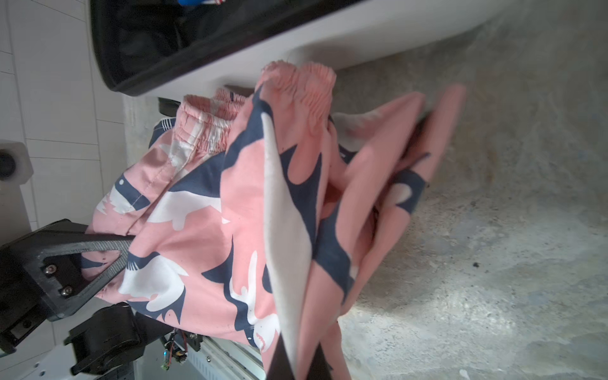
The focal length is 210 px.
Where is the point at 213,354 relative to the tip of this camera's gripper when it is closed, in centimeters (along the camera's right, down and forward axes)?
(-14.1, 20.2, 28.9)

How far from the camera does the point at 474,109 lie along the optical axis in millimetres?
146

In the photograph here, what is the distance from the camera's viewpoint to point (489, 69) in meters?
0.14

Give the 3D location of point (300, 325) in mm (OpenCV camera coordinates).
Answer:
(3, 39, 73)

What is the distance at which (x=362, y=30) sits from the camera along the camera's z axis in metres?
0.12

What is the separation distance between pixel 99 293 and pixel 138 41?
0.26 m

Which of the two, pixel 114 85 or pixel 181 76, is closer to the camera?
pixel 181 76

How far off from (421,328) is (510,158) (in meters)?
0.14

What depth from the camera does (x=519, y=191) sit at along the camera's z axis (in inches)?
5.40

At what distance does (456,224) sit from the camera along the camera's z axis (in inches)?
6.24

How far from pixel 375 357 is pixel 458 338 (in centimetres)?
7.6

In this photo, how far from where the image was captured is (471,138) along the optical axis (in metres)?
0.15

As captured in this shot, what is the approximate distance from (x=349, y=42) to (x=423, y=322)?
0.21 metres

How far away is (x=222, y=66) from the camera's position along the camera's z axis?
0.16 metres

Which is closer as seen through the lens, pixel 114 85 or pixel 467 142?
pixel 467 142

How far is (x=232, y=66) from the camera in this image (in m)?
0.16

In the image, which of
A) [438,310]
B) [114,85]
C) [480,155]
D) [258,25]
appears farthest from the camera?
[114,85]

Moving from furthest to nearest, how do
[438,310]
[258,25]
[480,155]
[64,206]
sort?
[64,206]
[438,310]
[480,155]
[258,25]

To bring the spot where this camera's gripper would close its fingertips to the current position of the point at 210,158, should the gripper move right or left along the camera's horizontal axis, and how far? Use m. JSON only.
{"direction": "left", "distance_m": 0.062}

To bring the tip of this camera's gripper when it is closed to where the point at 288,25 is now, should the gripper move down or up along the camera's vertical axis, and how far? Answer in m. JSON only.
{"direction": "up", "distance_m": 0.137}

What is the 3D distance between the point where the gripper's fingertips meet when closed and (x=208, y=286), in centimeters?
9.9

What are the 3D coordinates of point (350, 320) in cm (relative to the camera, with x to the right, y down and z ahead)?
(5.9, 11.2, 21.9)

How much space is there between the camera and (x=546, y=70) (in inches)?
4.95

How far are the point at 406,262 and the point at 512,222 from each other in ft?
0.24

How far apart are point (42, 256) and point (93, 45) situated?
206mm

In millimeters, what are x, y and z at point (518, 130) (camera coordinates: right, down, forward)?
(142, -44, 135)
